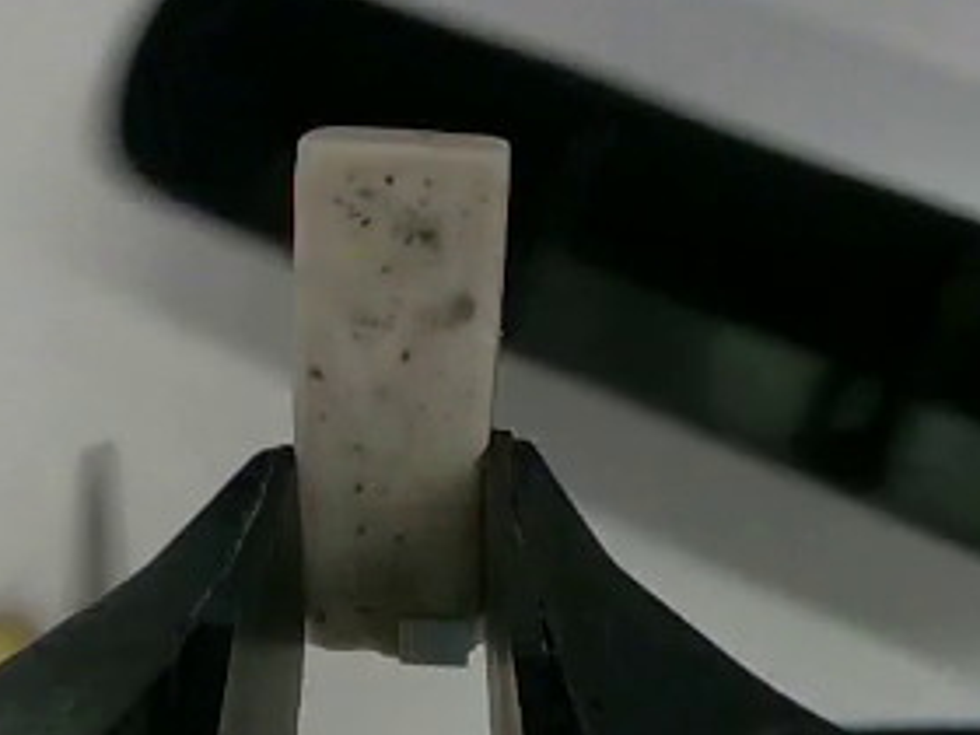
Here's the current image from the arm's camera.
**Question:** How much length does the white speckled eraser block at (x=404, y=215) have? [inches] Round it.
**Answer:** 2 in.

